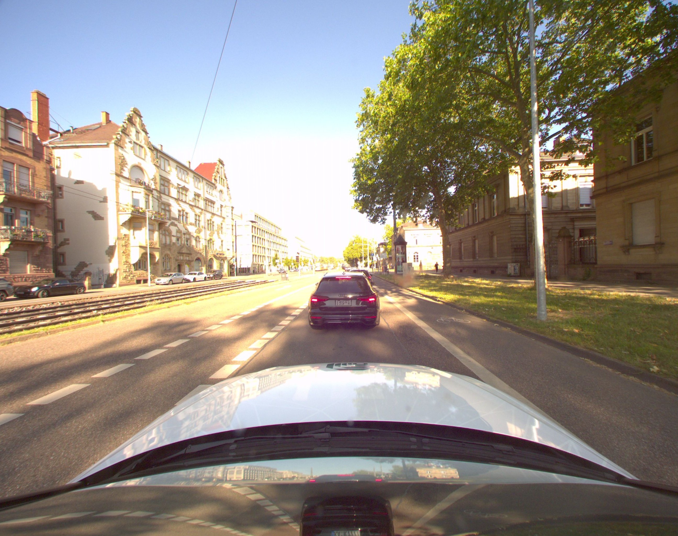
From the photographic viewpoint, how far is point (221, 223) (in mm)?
52913

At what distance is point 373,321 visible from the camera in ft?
19.6

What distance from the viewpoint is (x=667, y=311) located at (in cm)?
587

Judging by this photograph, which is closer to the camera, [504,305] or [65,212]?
[504,305]

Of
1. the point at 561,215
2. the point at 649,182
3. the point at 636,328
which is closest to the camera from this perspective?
the point at 636,328

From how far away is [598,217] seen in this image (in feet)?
46.1

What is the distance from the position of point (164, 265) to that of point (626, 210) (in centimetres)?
4661

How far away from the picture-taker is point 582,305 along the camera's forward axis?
720 centimetres

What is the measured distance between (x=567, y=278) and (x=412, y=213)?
469 inches

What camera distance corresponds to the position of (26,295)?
17.5m

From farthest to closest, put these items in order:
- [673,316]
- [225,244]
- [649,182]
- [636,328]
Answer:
[225,244], [649,182], [673,316], [636,328]

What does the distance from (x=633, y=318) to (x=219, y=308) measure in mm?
11667

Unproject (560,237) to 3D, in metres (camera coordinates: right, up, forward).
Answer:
(14.12, 1.88, 16.50)

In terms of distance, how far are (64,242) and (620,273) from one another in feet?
159

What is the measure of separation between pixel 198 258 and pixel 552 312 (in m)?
49.3

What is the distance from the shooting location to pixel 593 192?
14143 millimetres

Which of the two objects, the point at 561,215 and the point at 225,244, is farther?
the point at 225,244

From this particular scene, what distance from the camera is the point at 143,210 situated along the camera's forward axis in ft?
102

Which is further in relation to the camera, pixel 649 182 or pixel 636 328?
pixel 649 182

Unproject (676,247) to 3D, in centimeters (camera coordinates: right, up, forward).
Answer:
(1405, 80, 1071)

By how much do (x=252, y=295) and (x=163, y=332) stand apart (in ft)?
26.1

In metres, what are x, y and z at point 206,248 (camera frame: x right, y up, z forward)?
(-25.51, 3.24, 47.28)

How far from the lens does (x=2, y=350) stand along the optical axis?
16.0 ft
